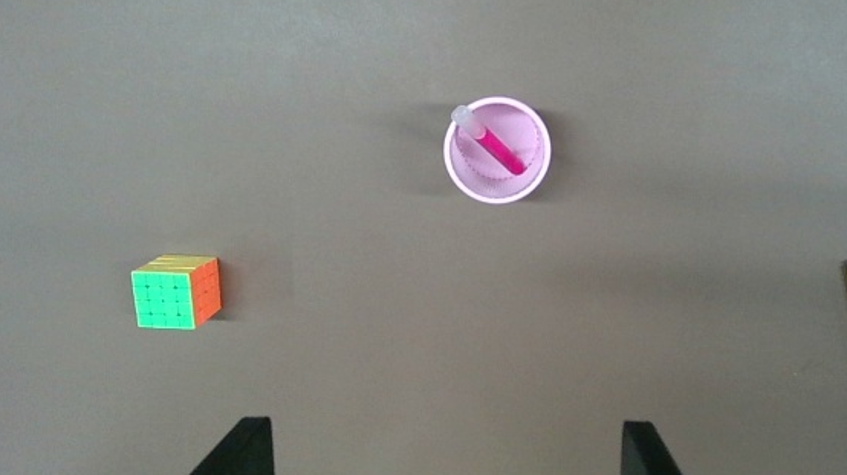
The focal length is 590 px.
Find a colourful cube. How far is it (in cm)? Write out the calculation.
Location: (176, 287)
Edge pixels: (176, 255), (176, 329)
Span in pixels = 329 - 255 = 74 px
Physical span: about 7.7 cm
Distance from the camera = focal length * physical span / span in pixels = 590 * 7.7 / 74 = 61.4 cm
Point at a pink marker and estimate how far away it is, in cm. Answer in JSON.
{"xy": [465, 118], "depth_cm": 48.5}
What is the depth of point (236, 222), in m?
0.622
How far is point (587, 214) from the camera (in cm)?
60.8
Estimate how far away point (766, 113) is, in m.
0.578
